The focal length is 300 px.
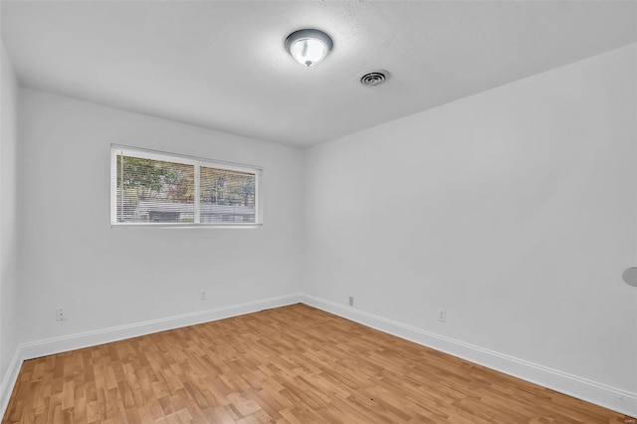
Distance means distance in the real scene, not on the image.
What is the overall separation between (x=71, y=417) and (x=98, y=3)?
2.58m

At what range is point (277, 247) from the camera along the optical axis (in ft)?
15.4

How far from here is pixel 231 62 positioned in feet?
7.61

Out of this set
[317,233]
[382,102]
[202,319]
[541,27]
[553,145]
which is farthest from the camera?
[317,233]

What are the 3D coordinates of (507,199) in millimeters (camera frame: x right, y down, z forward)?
(1685, -111, 2643)

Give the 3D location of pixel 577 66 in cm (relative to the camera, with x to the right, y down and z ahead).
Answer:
(200, -113, 229)

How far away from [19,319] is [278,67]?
3.29m

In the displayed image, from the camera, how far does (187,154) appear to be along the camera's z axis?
3.81 m

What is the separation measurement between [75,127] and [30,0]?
5.50ft

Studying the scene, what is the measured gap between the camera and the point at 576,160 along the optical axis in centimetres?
229

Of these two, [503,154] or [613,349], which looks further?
[503,154]

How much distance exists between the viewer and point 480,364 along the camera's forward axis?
2723 millimetres

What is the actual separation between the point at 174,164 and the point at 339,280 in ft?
8.88

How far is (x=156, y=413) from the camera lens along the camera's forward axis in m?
1.99

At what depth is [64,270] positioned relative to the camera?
297 cm

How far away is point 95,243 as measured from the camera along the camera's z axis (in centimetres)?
314

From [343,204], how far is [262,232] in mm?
1323

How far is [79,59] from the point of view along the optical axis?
2295 millimetres

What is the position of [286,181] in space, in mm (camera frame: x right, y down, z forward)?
(-527, -495, 4824)

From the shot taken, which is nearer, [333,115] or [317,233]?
[333,115]

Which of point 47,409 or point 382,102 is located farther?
point 382,102

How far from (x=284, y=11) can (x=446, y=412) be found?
279 cm

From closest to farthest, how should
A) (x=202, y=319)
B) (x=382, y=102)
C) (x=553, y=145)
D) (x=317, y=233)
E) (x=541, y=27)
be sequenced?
(x=541, y=27) → (x=553, y=145) → (x=382, y=102) → (x=202, y=319) → (x=317, y=233)
